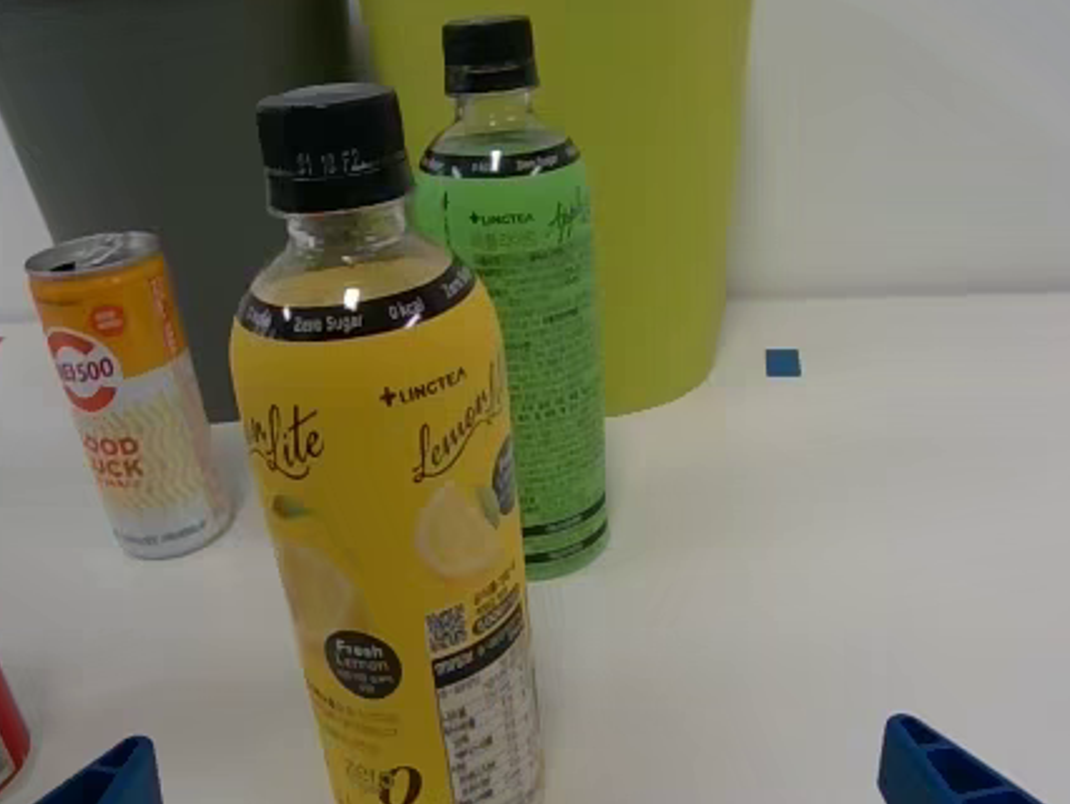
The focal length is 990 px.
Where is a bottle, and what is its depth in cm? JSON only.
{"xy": [372, 393], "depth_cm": 20.6}
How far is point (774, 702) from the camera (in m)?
0.329
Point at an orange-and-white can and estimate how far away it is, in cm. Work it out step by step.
Position in the image: (111, 325)
Edge pixels: (86, 236), (181, 553)
Apparent size = sqrt((181 - 86)^2 + (553 - 236)^2) = 331 px
Physical size ≈ 14.1 cm
Distance from the camera = focal length * physical size / apparent size = 990 * 14.1 / 331 = 42.2 cm
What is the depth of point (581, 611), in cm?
38.1
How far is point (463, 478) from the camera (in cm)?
22.5
